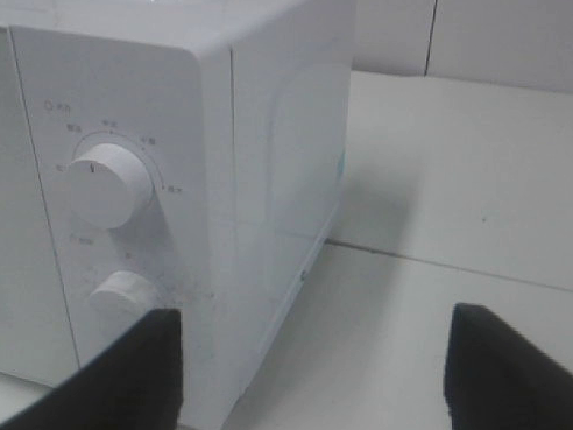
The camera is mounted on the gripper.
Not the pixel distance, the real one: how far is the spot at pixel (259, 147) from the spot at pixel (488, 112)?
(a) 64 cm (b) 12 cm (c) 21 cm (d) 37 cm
a
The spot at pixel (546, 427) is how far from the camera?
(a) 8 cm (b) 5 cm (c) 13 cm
a
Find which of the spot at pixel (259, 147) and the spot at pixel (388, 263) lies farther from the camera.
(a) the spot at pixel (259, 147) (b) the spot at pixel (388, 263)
b
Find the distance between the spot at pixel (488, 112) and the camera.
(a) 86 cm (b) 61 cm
a
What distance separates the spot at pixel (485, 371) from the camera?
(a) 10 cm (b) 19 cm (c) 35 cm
a
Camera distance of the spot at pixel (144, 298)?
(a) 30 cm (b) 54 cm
a
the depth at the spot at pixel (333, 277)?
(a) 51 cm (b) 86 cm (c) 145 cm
a
